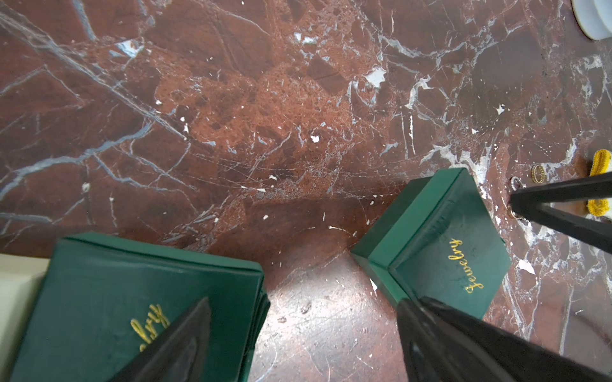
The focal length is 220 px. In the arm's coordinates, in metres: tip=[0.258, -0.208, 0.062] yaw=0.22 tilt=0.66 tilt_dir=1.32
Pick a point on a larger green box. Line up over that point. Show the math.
Larger green box: pixel (432, 250)
Going straight down, the gripper lands at: (278, 279)
Error right in the image ~ 0.080 m
Error up in the image ~ 0.021 m
Image right, in the arm's axes = (cos(yaw), sin(yaw)) = (cos(0.22), sin(0.22)) = (0.976, 0.218)
Image up, in the arm's axes = (-sin(yaw), cos(yaw)) = (-0.218, 0.976)
Move = error right * image right + error up * image up = 0.080 * (0.976, 0.218) + 0.021 * (-0.218, 0.976) = (0.074, 0.038) m
Goal = tip + move = (0.258, -0.208) + (0.074, 0.038) = (0.332, -0.170) m
Length of the move = sqrt(0.074**2 + 0.038**2) = 0.083 m
Lined up already (within 0.02 m)? 0.083 >= 0.02, so no
